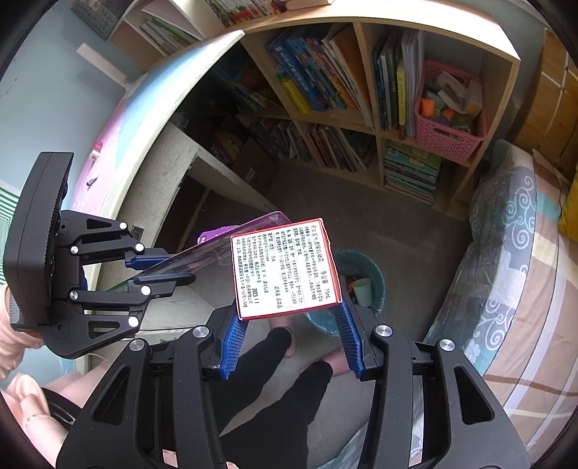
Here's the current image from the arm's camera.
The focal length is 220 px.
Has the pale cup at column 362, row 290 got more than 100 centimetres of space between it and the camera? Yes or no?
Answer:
No.
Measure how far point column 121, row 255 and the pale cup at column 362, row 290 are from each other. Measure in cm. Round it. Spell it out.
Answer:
Seventy centimetres.
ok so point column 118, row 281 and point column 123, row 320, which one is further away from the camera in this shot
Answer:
Point column 118, row 281.
